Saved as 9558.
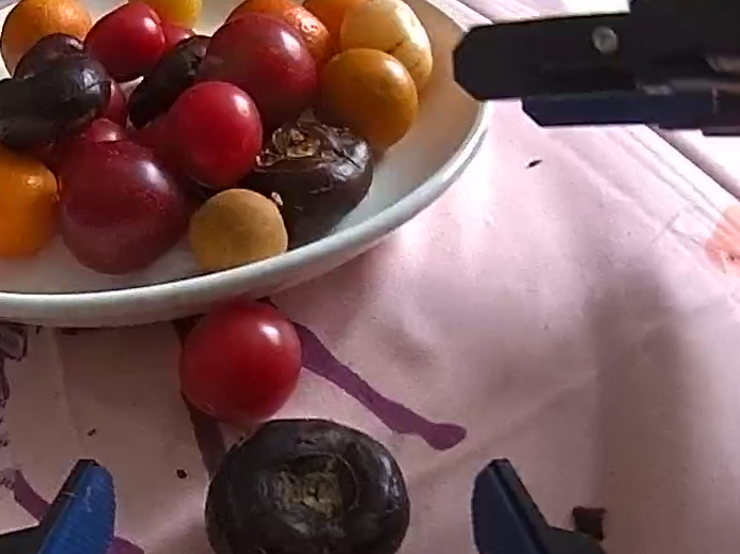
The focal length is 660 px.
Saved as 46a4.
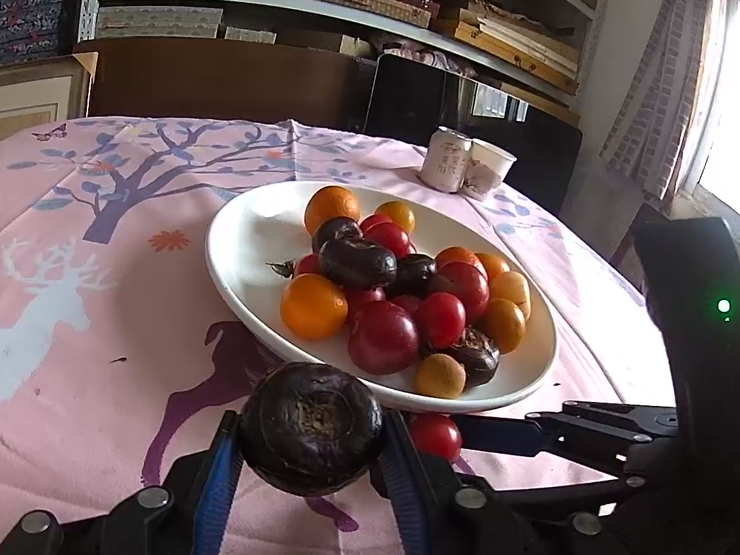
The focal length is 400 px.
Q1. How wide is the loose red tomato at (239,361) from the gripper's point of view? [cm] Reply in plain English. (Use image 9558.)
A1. Best guess: 3.0 cm.

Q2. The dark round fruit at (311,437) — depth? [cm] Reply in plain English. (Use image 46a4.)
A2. The depth is 10.7 cm.

